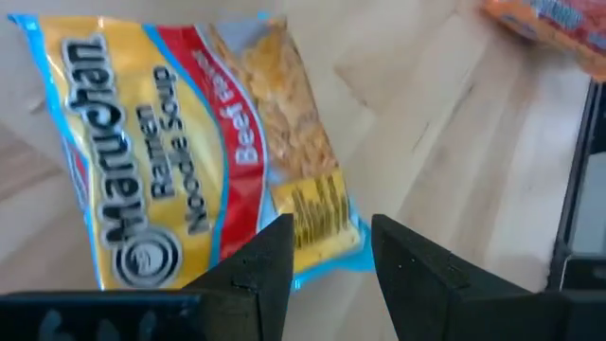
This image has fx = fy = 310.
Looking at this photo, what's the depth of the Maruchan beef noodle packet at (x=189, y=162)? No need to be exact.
~0.11 metres

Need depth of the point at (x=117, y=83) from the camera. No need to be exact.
~0.11 metres

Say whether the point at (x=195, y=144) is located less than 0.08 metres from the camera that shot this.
Nope

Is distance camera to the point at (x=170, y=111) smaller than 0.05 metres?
Nope

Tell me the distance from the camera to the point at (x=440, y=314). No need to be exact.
~0.06 metres

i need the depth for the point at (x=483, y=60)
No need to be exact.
~0.27 metres

